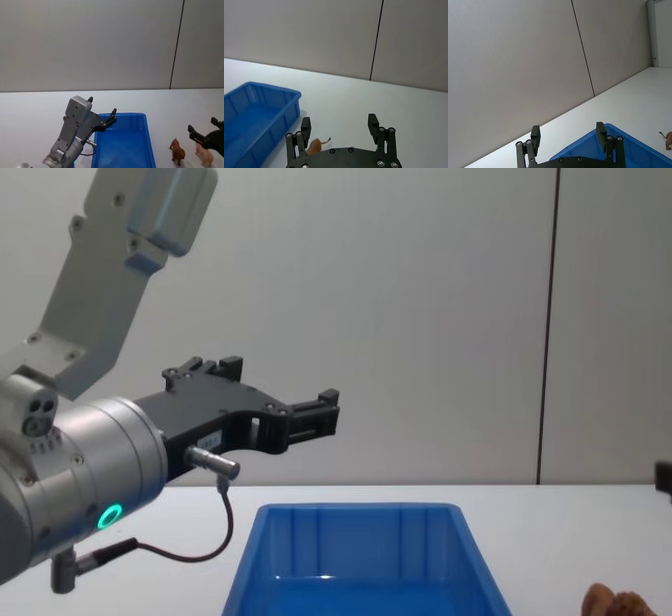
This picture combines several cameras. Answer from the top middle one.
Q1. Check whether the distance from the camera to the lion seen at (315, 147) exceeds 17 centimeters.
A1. yes

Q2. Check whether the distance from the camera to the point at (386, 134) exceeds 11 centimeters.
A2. yes

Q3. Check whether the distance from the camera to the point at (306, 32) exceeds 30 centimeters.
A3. yes

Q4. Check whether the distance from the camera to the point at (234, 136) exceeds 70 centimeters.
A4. no

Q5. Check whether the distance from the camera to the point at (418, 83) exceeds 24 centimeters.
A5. yes

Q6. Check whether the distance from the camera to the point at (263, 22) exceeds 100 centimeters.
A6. no

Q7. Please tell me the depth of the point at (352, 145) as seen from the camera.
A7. 30.5 centimeters

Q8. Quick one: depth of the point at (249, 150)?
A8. 22.0 centimeters

